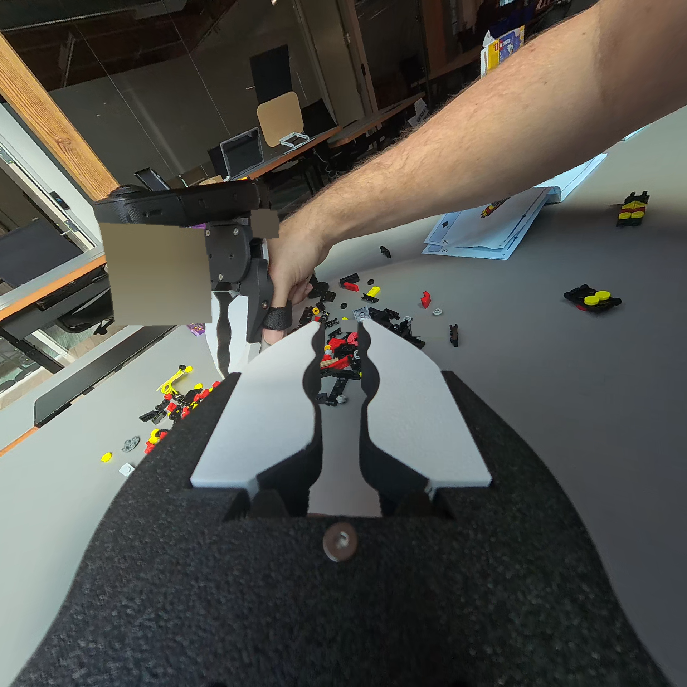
1. what is the distance from camera to the instruction booklet at <483, 227> minus the distance to the point at <323, 338>
a: 11.3 cm b: 20.4 cm
b: 20.4 cm
2. The point at <434, 147> or the point at <632, 136>: which one is nearer the camera?
a: the point at <632, 136> b: the point at <434, 147>
b: the point at <434, 147>
3. Depth estimate for the point at <408, 74>, please.
a: 421.4 cm b: 211.7 cm
a: 421.4 cm
